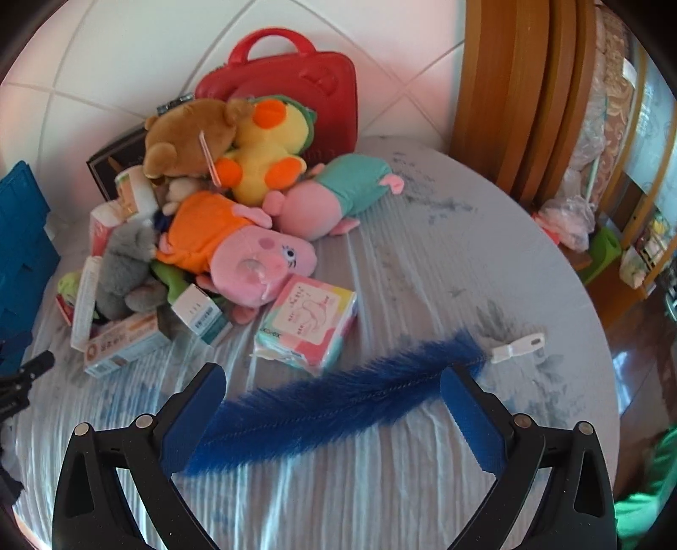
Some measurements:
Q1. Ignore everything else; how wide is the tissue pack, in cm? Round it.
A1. Something like 7 cm.

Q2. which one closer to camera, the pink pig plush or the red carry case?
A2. Closer: the pink pig plush

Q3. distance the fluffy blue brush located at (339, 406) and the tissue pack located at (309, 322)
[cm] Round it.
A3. About 8 cm.

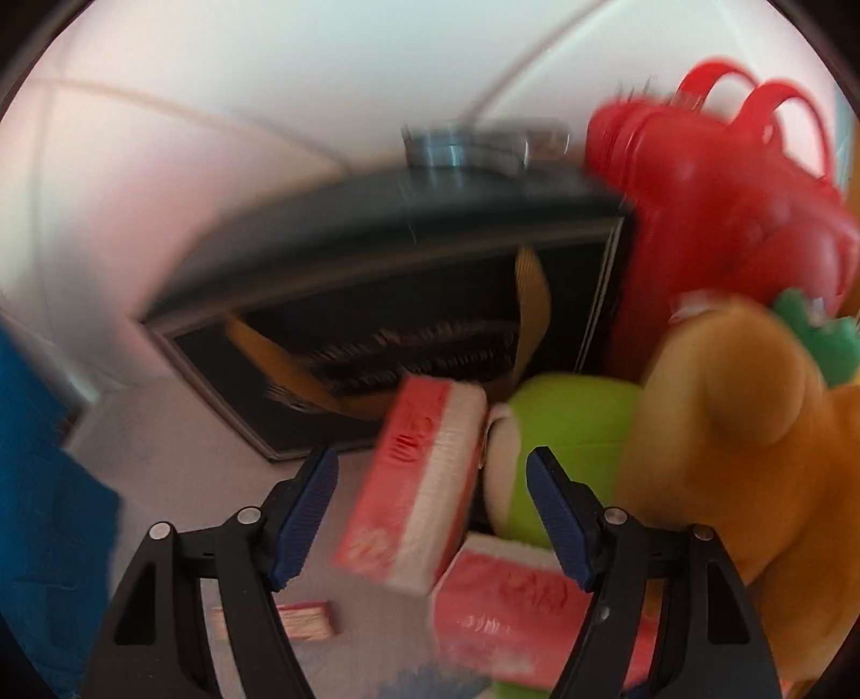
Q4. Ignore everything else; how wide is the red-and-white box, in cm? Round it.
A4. Something like 5 cm.

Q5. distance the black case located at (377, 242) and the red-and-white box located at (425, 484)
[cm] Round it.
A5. About 12 cm.

